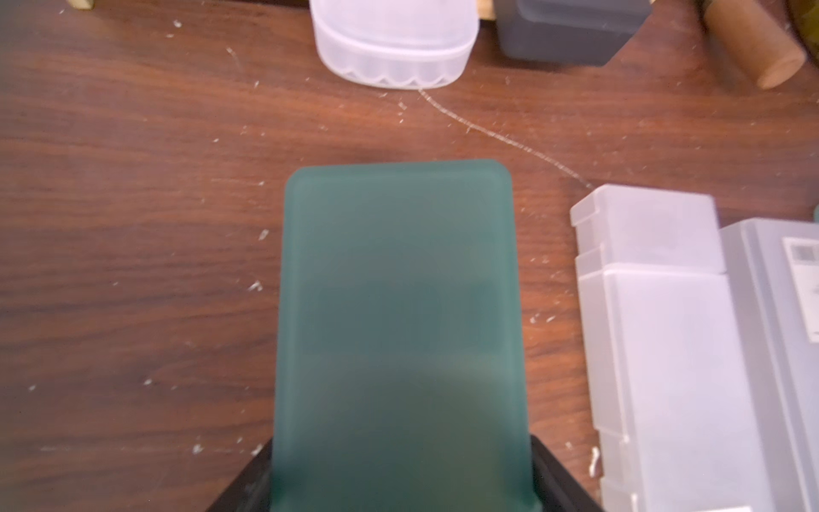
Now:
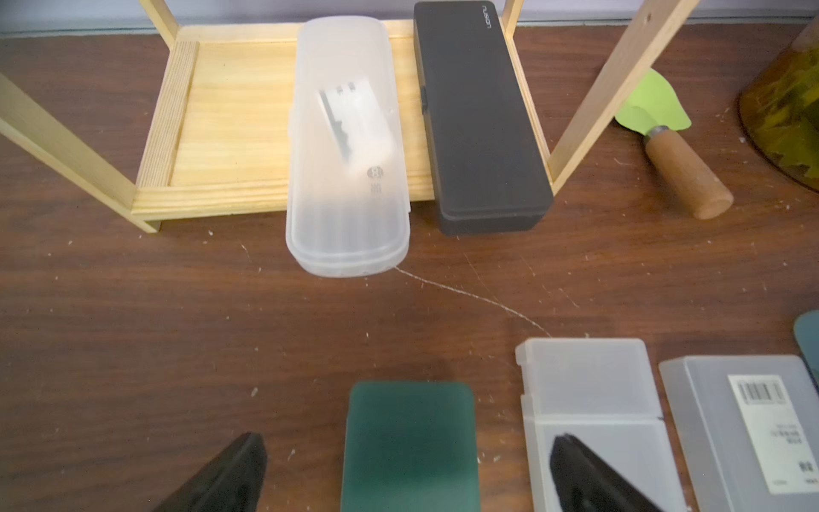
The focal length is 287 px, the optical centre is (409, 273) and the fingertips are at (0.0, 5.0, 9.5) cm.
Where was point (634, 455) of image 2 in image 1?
[698, 308]
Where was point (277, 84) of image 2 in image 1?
out of view
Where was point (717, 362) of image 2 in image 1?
[774, 225]
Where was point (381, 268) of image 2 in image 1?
[435, 78]
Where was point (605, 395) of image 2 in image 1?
[674, 247]
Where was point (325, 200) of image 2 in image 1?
out of view
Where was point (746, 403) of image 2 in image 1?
[795, 263]
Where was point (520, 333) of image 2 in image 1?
[575, 194]
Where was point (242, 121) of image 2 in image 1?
out of view
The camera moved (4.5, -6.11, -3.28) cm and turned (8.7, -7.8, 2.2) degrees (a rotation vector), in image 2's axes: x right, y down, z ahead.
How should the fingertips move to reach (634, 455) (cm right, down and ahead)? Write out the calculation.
In image 1: (698, 308)
Lens distortion: small
With the camera's turn undone = (698, 308) rotated by (-8.7, 7.8, -2.2) degrees = (804, 349)
Disparity in x = 804 − 634 = 170 px
Pixels from centre = 804 − 409 = 395 px
Depth = (focal length × move right − pixels from centre × move ahead) / disparity = (287 × 4.5 − 395 × (-3.28)) / 170 = (1291.5 − (-1295.6)) / 170 = 2587.1 / 170 = 15.2 cm
Right of the camera ≈ 12.0 cm
Down from the camera ≈ 9.0 cm
From the fingertips = (right, down, depth) − fingertips = (12.0, 9.0, 15.2) − (0.0, 5.0, 9.5) = (12.0, 4.0, 5.7) cm
Between the fingers? no
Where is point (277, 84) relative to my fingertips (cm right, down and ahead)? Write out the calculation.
In image 1: out of view, so can't triangulate
Depth by eye ≈ 23.3 cm
Right of the camera ≈ -10.8 cm
Down from the camera ≈ -14.4 cm
From the fingertips = (right, down, depth) − fingertips = (-10.8, -14.4, 23.3) − (0.0, 5.0, 9.5) = (-10.8, -19.4, 13.8) cm
Between the fingers? no
